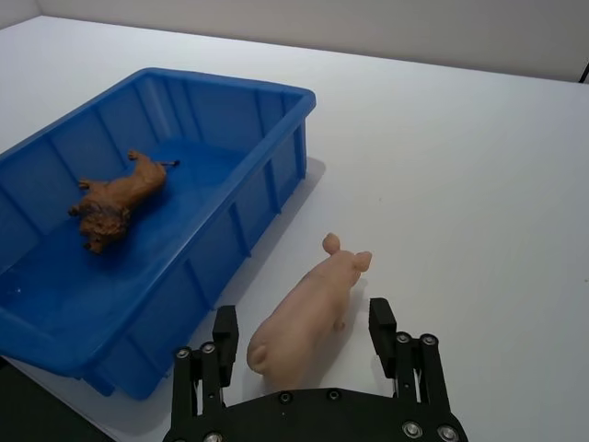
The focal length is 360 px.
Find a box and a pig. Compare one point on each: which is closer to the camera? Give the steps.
Box: pixel (276, 89), depth ~ 28.8 cm
Pig: pixel (317, 292), depth ~ 18.4 cm
Compare the depths: 18.4 < 28.8
Closer to the camera: pig
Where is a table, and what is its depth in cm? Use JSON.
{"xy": [479, 176], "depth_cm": 30.2}
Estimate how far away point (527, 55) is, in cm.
40.7
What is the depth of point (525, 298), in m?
0.22
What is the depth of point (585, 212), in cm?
26.3
